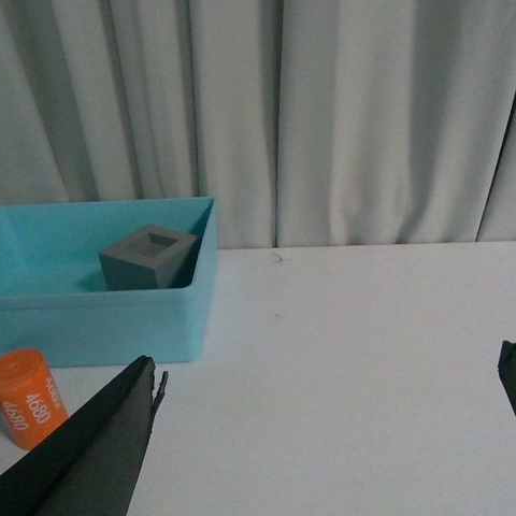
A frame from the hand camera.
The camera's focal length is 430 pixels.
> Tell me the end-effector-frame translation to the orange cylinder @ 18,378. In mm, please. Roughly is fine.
220mm to the left, 187mm down, 177mm forward.
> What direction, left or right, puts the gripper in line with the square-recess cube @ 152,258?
Left.
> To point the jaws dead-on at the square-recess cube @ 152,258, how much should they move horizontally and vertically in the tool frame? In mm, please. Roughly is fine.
155mm to the left, 176mm down.
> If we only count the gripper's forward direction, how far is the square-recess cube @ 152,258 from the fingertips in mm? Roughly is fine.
360mm.
